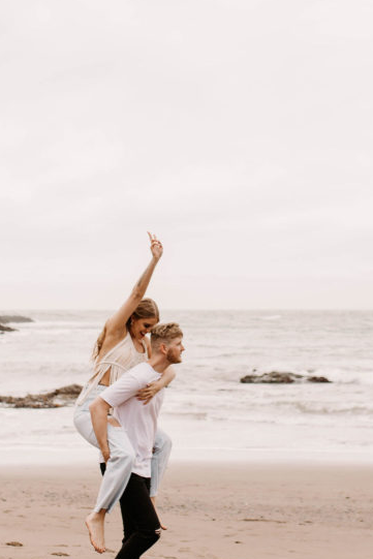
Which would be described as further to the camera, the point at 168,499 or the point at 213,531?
the point at 168,499

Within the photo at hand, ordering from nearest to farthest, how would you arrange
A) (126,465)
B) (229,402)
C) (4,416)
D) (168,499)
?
(126,465) → (168,499) → (4,416) → (229,402)

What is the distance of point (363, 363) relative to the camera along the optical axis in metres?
39.6

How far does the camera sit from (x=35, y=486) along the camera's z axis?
11.6 meters

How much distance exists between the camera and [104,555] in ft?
24.9

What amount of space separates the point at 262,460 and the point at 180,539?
5777mm

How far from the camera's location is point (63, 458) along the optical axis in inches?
559

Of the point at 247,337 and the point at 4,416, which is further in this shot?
the point at 247,337

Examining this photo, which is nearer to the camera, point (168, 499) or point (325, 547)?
point (325, 547)

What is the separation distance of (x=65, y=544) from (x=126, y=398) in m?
3.62

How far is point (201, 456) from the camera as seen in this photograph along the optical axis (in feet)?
47.5

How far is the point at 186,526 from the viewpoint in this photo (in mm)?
9211

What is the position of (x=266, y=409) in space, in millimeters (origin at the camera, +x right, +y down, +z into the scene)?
(2131, 3481, 22336)

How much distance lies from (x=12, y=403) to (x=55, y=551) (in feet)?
48.4

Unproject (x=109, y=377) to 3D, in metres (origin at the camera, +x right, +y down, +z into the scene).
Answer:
(-0.48, 0.61, 5.19)

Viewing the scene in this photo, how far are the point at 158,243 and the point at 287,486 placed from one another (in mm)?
7447

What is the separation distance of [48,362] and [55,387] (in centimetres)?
1162

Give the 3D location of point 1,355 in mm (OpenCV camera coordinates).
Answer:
(-9274, 3844, 42423)

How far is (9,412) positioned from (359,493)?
451 inches

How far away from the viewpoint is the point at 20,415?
796 inches

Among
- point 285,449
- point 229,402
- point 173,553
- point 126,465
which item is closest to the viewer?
point 126,465

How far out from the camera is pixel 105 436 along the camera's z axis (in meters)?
5.08

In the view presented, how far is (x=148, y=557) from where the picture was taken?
758cm
